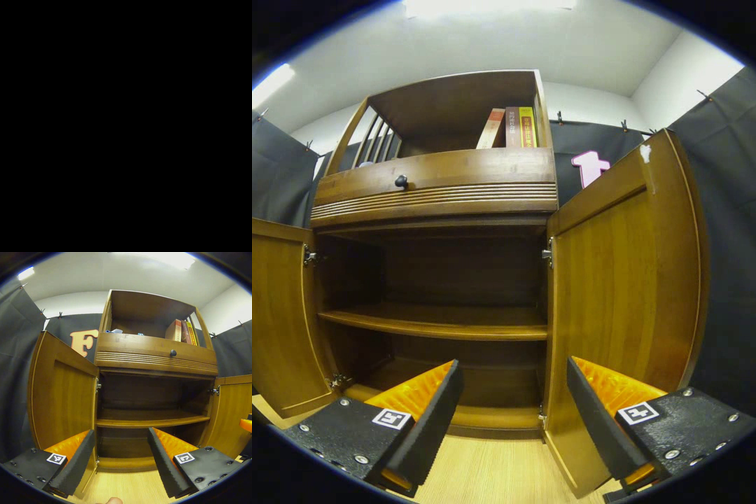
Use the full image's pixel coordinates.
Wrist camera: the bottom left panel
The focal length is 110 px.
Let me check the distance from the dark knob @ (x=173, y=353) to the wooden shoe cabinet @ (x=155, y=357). 2.9 in
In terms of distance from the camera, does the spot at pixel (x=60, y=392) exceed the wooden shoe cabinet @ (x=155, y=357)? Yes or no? no
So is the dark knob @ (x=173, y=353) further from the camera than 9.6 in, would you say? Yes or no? yes
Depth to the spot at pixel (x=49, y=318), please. 35.9 in
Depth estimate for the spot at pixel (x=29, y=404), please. 3.4 in
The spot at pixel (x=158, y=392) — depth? 28.9 in
